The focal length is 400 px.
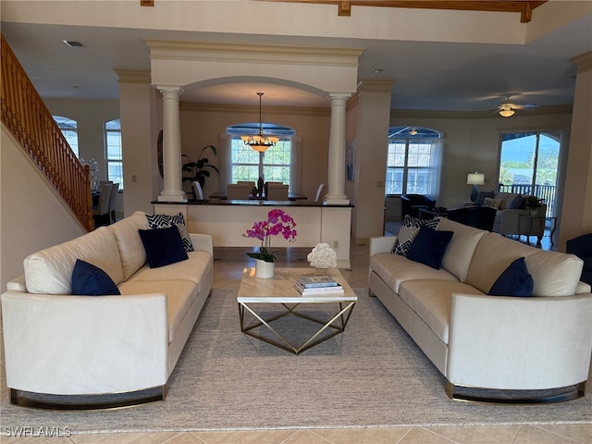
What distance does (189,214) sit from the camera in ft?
17.6

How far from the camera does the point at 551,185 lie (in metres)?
9.27

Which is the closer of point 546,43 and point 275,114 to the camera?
point 546,43

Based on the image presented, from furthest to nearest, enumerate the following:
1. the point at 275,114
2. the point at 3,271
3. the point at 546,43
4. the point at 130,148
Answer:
the point at 275,114 > the point at 130,148 > the point at 546,43 > the point at 3,271

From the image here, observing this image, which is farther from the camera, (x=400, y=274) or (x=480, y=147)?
(x=480, y=147)

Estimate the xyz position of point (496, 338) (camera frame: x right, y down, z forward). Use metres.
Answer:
(1.17, 0.68, 2.33)

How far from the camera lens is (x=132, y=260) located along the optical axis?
335 centimetres

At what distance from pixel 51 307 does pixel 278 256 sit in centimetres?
412

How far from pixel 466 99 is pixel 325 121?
3.21 metres

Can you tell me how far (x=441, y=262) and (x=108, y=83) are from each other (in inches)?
260

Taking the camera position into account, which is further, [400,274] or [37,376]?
[400,274]

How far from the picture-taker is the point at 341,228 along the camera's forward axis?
547 centimetres

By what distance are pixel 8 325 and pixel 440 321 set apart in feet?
8.12

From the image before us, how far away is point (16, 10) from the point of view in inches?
160

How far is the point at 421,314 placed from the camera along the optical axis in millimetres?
2836

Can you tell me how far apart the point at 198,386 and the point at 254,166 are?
7.97 m

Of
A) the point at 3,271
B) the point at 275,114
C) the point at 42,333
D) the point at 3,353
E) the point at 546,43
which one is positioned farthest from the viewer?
the point at 275,114

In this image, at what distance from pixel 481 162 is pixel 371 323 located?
8.16 m

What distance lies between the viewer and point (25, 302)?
6.89 feet

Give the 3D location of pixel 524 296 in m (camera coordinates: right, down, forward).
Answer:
(1.38, 0.45, 2.41)

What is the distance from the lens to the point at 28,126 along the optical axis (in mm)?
4312

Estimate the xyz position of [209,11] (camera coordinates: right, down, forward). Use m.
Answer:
(-0.94, -2.29, 4.35)

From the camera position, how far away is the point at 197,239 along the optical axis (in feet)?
13.7
